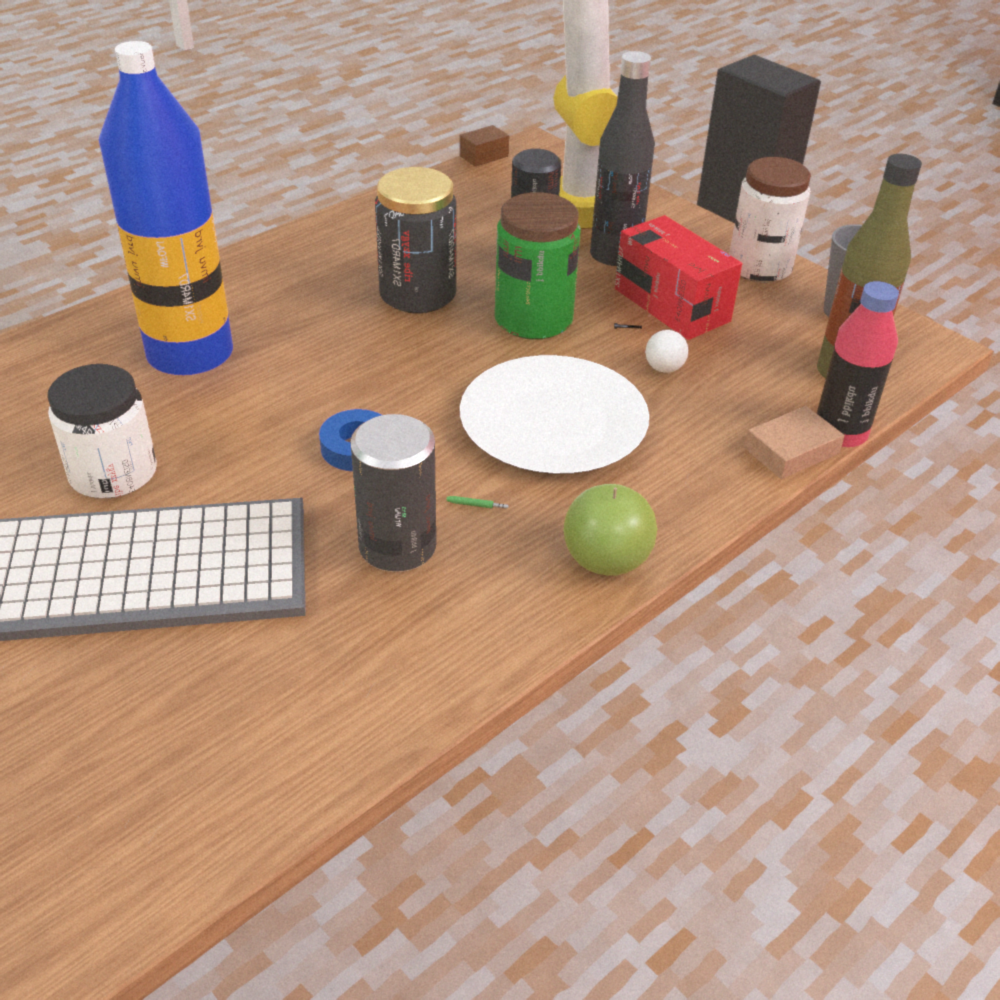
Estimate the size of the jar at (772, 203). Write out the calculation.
True size ≈ 13.4 cm
Endpoints: (757, 281), (781, 158)
Size in pixels = sqrt((781 - 757)^2 + (281 - 158)^2) = 125 px
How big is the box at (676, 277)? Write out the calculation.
True size ≈ 14.2 cm
Endpoints: (620, 242), (732, 312)
Size in pixels = sqrt((732 - 620)^2 + (312 - 242)^2) = 132 px
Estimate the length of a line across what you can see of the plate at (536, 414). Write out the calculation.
True size ≈ 18.0 cm
Endpoints: (460, 414), (648, 414)
Size in pixels = 648 - 460 = 188 px
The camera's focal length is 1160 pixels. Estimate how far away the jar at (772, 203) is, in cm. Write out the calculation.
Depth = focal length * true size / size in pixels = 1160 * 13.4 / 125 = 124.4 cm
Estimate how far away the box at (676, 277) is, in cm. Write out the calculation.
Depth = focal length * true size / size in pixels = 1160 * 14.2 / 132 = 124.8 cm
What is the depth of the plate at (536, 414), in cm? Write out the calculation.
Depth = focal length * true size / size in pixels = 1160 * 18.0 / 188 = 111.1 cm
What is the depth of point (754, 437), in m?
1.08
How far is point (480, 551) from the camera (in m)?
0.99
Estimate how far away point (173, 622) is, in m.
0.92
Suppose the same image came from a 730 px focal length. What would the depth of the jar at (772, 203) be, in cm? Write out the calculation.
Depth = focal length * true size / size in pixels = 730 * 13.4 / 125 = 78.3 cm
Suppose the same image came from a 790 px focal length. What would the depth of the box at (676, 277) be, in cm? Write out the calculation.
Depth = focal length * true size / size in pixels = 790 * 14.2 / 132 = 85.0 cm
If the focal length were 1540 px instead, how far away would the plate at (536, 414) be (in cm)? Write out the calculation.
Depth = focal length * true size / size in pixels = 1540 * 18.0 / 188 = 147.4 cm
